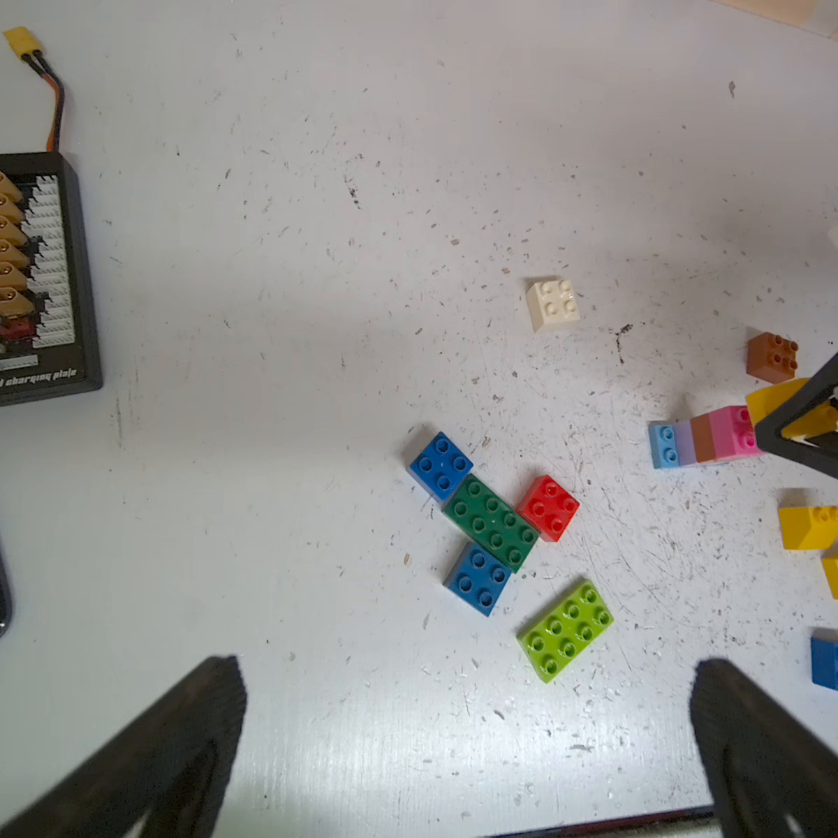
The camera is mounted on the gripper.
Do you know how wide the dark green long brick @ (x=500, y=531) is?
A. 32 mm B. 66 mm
A
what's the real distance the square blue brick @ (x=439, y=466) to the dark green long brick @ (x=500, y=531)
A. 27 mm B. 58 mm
B
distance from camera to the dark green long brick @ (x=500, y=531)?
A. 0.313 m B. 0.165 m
A
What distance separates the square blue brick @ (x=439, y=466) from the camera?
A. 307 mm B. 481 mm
A
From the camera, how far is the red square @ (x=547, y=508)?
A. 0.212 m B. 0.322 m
B
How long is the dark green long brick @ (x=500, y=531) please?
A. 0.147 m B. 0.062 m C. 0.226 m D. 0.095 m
B
